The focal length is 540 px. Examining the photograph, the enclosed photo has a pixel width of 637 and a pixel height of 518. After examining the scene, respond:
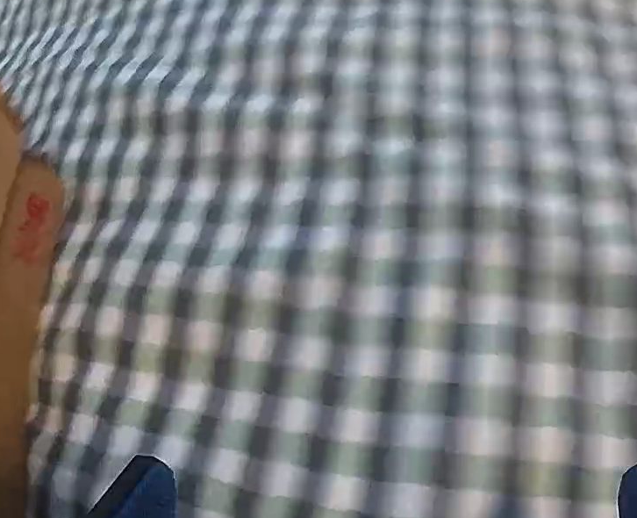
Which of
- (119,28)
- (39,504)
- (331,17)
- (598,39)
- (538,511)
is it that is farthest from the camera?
(119,28)

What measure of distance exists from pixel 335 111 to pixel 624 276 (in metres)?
0.117

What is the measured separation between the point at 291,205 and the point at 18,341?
106 millimetres

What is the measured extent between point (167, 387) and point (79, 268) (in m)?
0.066

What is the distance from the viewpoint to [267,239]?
0.181m

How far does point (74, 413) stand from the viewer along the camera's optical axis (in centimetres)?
16.4

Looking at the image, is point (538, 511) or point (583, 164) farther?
point (583, 164)

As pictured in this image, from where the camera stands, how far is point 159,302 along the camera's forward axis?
17.9 cm

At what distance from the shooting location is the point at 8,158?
164 millimetres

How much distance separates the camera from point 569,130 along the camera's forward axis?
173 millimetres

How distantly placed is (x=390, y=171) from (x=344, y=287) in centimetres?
4.4

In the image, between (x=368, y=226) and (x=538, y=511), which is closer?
(x=538, y=511)

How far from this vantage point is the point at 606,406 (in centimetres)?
12.8

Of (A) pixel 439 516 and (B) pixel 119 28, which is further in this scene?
(B) pixel 119 28

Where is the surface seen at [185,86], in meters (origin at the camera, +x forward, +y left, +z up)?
(0.222, 0.059, 0.075)

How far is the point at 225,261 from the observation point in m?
0.180

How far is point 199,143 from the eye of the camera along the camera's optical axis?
208 millimetres

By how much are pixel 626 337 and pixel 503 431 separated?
4.6cm

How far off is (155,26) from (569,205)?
21.1 cm

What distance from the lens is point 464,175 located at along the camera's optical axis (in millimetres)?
173

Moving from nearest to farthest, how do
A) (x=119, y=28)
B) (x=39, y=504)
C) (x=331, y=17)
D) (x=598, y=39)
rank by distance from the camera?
(x=39, y=504)
(x=598, y=39)
(x=331, y=17)
(x=119, y=28)

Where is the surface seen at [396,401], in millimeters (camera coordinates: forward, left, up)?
(145, -21, -39)

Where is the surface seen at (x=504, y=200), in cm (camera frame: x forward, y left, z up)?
(16.6, -5.9, 1.9)
